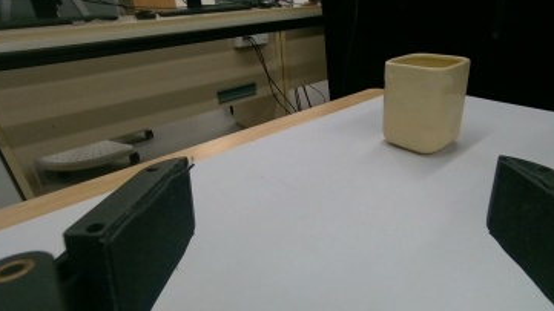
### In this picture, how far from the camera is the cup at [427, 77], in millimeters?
The camera is 373 mm from the cup at [427, 77].

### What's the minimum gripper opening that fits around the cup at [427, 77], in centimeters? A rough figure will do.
Maybe 10 cm.

